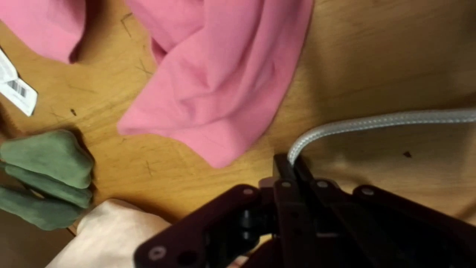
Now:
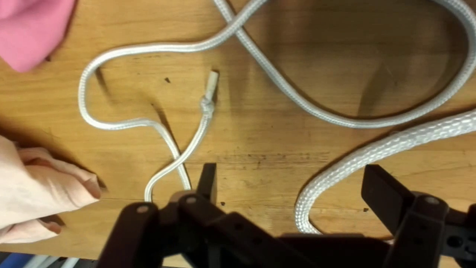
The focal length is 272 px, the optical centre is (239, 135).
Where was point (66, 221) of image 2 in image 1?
out of view
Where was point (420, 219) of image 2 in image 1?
on the gripper
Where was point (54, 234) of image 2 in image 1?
out of view
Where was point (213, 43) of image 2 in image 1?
out of view
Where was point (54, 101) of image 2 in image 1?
hidden
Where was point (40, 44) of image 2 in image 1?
[245, 136]
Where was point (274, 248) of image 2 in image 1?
on the gripper
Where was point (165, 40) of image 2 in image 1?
[414, 102]
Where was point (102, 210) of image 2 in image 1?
out of view
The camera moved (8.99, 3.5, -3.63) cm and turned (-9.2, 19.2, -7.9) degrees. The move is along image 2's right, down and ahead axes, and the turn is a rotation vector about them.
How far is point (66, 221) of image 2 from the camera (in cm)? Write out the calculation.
Same point in image 1: out of view, so can't triangulate
Depth ≈ 36.1 cm
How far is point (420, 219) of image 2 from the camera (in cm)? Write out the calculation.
Same point in image 1: it moves with the camera, so can't triangulate
Depth ≈ 9.5 cm
